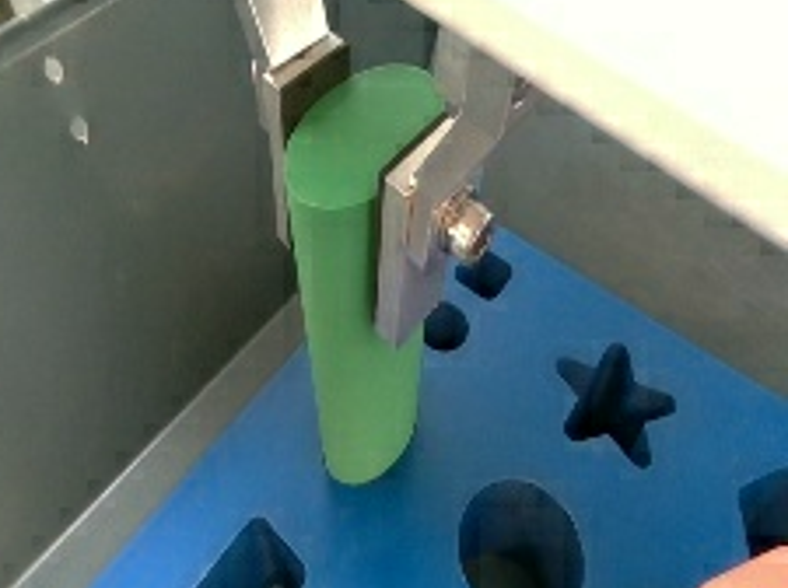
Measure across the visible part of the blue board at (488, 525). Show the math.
Real span ≈ 21.1 cm
Edges: (148, 525), (740, 525)
Apparent span = 740 − 148 = 592 px
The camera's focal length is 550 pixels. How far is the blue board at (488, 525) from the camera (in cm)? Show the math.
Distance from the camera = focal length × real span / apparent span = 550 × 21.1 / 592 = 19.6 cm
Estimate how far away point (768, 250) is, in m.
0.25
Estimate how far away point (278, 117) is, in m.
0.13
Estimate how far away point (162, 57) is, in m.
0.23
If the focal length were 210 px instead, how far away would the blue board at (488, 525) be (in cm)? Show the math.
Distance from the camera = focal length × real span / apparent span = 210 × 21.1 / 592 = 7.5 cm
